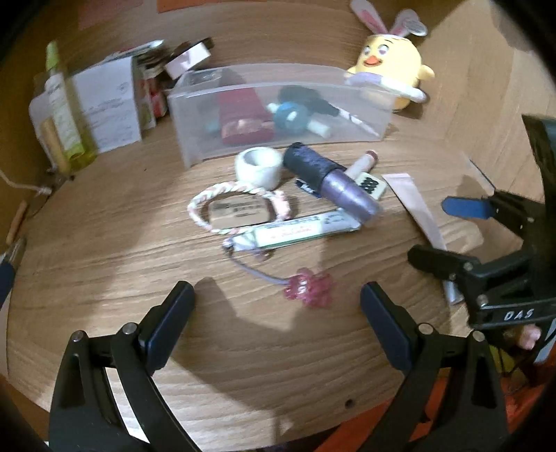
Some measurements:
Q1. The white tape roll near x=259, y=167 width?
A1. ~4.0 centimeters

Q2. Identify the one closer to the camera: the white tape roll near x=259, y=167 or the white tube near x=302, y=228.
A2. The white tube

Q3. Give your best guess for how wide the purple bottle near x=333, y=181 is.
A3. ~2.4 centimeters

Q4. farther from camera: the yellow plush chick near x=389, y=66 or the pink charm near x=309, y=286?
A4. The yellow plush chick

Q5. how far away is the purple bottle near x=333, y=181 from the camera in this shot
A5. ~14.6 centimeters

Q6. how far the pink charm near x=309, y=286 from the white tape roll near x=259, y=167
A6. ~9.4 centimeters

